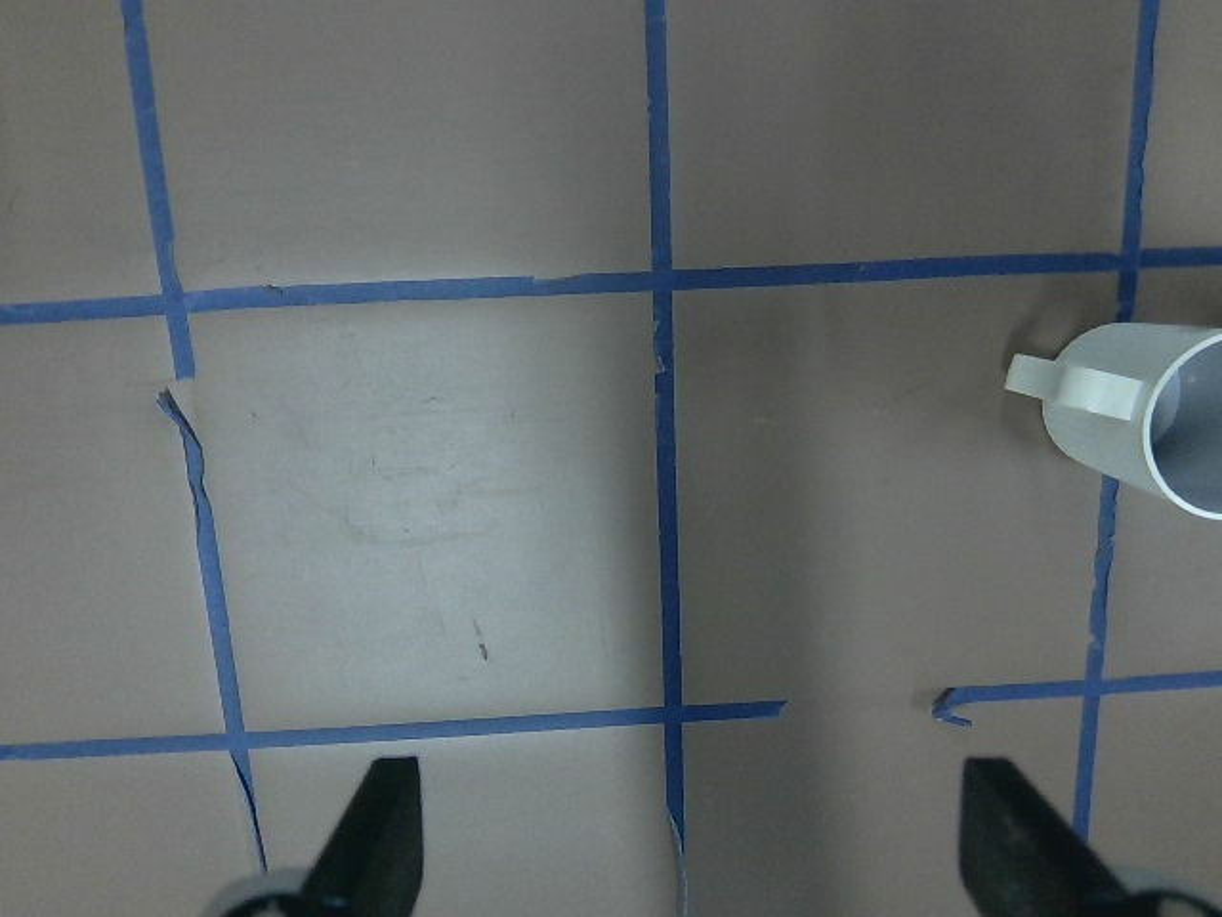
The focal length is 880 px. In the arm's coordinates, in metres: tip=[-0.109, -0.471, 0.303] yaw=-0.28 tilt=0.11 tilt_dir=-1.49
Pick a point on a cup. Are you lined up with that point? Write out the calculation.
Cup: pixel (1131, 396)
Where the gripper would land: (616, 447)
Gap right in the image ≈ 0.220 m
Gap up in the image ≈ 0.036 m
Image right, in the arm's axes = (cos(yaw), sin(yaw)) = (cos(-0.28), sin(-0.28)) = (0.961, -0.276)
Image up, in the arm's axes = (-sin(yaw), cos(yaw)) = (0.276, 0.961)
Move = gap right × image right + gap up × image up = 0.220 × (0.961, -0.276) + 0.036 × (0.276, 0.961) = (0.221, -0.026) m
New position = tip + move = (-0.109, -0.471) + (0.221, -0.026) = (0.112, -0.497) m
Length of the move = √(0.221² + (-0.026)²) = 0.223 m
Lined up (within 0.02 m)? 0.223 ≥ 0.02, so no
